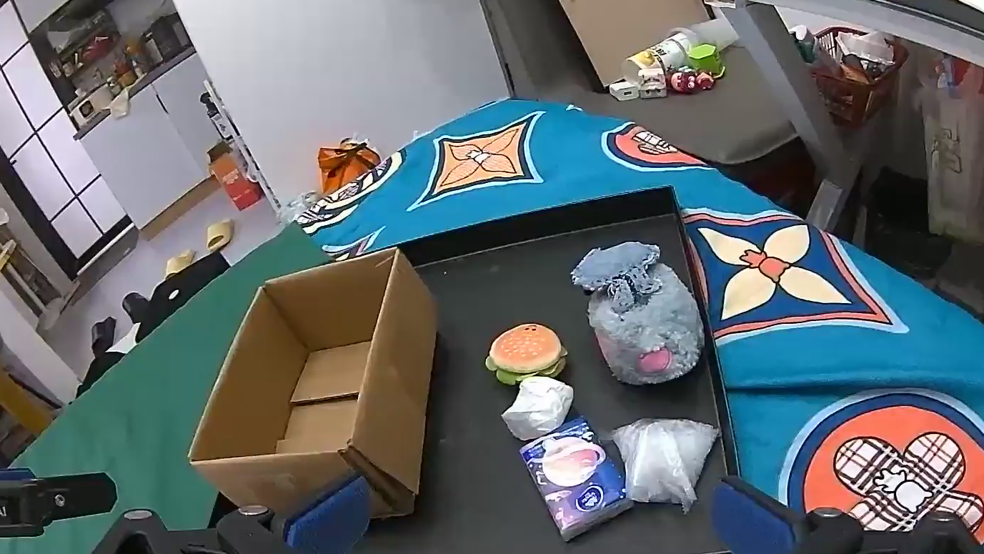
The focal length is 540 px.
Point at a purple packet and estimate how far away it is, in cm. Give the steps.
Pixel: (574, 473)
Endpoints: (541, 494), (610, 458)
Size in pixels = √((610 − 541)² + (494 − 458)²) = 78 px
Actual size ≈ 4.8 cm
Distance = focal length × actual size ÷ size in pixels = 540 × 4.8 ÷ 78 = 33.2 cm
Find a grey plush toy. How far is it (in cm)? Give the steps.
Pixel: (645, 322)
Endpoints: (594, 331), (687, 291)
Size in pixels = √((687 − 594)² + (331 − 291)²) = 101 px
Actual size ≈ 6.7 cm
Distance = focal length × actual size ÷ size in pixels = 540 × 6.7 ÷ 101 = 35.8 cm
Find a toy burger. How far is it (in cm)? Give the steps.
Pixel: (526, 351)
Endpoints: (486, 360), (562, 346)
Size in pixels = √((562 − 486)² + (360 − 346)²) = 77 px
Actual size ≈ 5.6 cm
Distance = focal length × actual size ÷ size in pixels = 540 × 5.6 ÷ 77 = 39.3 cm
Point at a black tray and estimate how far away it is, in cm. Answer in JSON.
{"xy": [494, 277], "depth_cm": 48.6}
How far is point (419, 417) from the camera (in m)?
0.376
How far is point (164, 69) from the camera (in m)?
1.766
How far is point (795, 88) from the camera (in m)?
0.478
